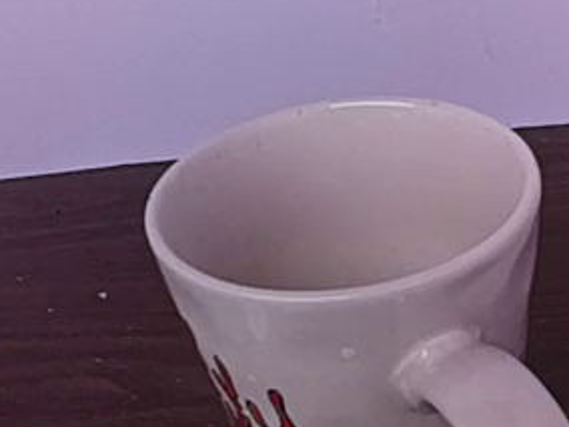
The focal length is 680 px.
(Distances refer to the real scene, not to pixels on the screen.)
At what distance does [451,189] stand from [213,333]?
76 mm

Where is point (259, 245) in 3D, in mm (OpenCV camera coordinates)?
(-7, 9, 192)

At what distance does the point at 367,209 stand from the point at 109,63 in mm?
349

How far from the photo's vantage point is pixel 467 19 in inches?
17.18

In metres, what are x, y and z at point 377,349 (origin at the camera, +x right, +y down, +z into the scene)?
(0.017, 0.025, 0.123)

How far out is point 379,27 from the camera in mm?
448

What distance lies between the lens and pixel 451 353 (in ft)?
0.398

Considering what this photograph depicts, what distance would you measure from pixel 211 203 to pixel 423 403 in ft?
0.259

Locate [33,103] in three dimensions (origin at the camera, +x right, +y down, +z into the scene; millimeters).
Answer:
(-200, -84, 509)

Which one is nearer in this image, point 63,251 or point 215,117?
point 63,251

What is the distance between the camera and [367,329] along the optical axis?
0.398ft

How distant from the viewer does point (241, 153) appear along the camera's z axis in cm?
18.5

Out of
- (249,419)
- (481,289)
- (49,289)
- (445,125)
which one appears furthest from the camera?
(49,289)

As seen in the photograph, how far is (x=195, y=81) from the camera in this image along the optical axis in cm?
48.5

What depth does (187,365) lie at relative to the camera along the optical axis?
0.313 meters

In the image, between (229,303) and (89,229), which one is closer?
(229,303)

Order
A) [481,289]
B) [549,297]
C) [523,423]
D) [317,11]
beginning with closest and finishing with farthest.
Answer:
1. [523,423]
2. [481,289]
3. [549,297]
4. [317,11]

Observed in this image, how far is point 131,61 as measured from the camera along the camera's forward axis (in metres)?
0.483

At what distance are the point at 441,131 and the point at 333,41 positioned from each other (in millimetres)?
298

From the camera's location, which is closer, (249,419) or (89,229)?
(249,419)

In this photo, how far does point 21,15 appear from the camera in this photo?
1.559ft

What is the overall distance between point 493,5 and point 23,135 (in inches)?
14.72

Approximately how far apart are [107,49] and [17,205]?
0.133 metres
